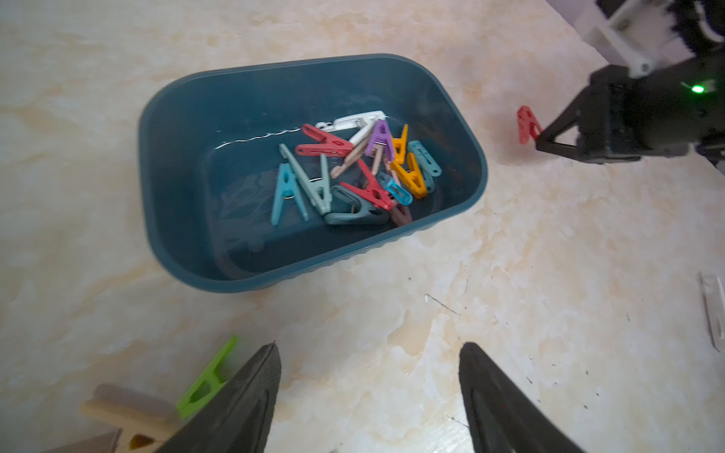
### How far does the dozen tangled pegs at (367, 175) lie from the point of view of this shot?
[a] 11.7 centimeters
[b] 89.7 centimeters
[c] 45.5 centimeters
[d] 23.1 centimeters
d

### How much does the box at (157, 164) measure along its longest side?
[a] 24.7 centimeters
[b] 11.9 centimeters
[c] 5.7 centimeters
a

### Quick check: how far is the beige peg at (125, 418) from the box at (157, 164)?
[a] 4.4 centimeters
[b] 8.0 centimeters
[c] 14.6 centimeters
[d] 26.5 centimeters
c

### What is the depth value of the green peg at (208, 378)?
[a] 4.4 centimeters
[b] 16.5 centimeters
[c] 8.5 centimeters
b

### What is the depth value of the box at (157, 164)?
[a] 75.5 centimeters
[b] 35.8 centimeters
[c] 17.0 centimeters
c

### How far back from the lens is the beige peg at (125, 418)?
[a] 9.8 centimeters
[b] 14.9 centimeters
b

